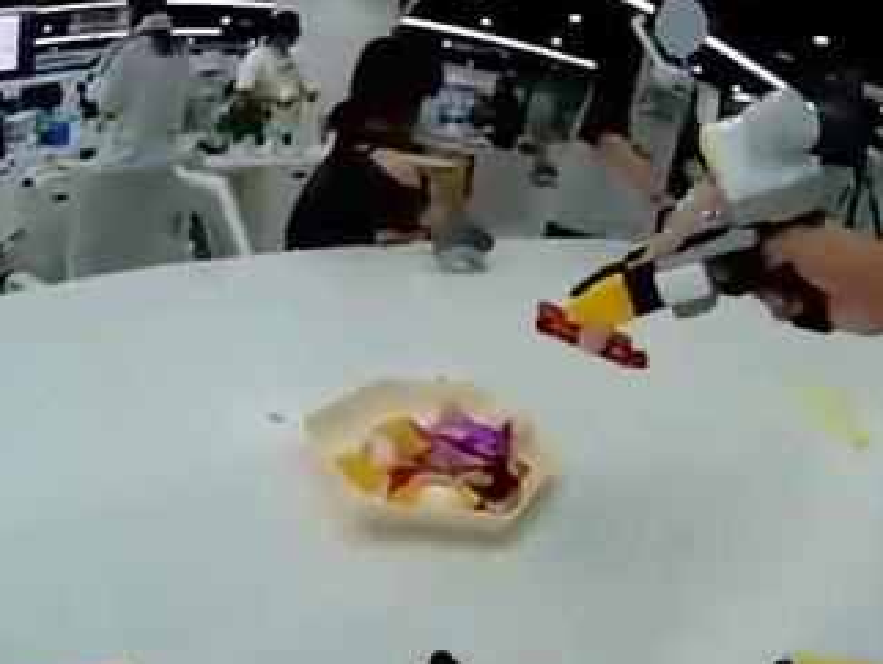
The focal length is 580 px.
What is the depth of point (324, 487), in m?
0.458
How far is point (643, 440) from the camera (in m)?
0.580
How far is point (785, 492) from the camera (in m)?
0.515
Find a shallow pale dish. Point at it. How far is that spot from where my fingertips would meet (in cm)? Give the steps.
Where the fingertips would meet: at (434, 627), depth ~ 12.4 cm
Shallow pale dish: at (341, 426), depth ~ 51.2 cm
Ahead = object depth - fingertip depth = 51.2 - 12.4 = 38.8 cm
Right of the fingertips ~ -9.1 cm
Down from the fingertips ~ -2.9 cm
Total distance = sqrt(ahead**2 + right**2 + down**2) = sqrt(38.8**2 + (-9.1)**2 + (-2.9)**2) = 40.0 cm
